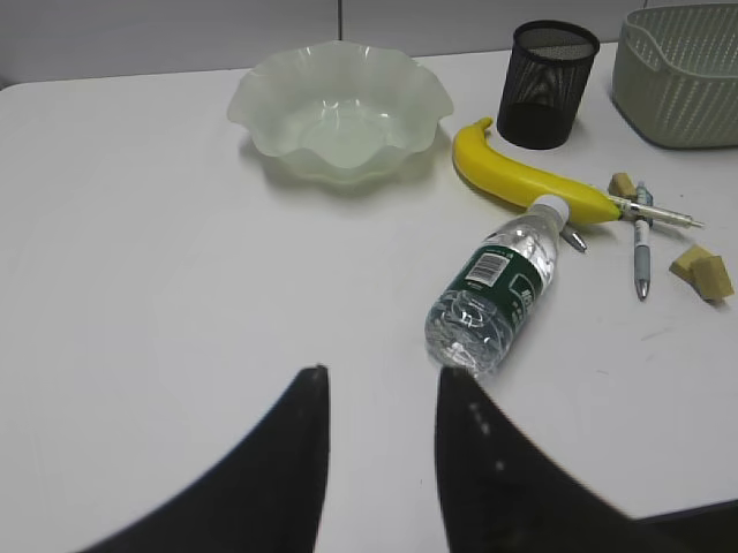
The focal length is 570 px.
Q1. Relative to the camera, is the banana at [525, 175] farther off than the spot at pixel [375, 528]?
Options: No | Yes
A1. Yes

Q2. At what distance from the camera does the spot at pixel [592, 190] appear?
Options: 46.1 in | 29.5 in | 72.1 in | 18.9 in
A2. 18.9 in

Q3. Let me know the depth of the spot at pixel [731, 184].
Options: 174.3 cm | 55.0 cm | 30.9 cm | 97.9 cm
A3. 55.0 cm

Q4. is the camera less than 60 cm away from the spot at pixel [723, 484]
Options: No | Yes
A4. Yes

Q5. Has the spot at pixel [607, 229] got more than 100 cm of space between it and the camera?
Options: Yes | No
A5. No

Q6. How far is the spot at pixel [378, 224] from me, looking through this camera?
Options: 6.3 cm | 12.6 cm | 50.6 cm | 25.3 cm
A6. 50.6 cm

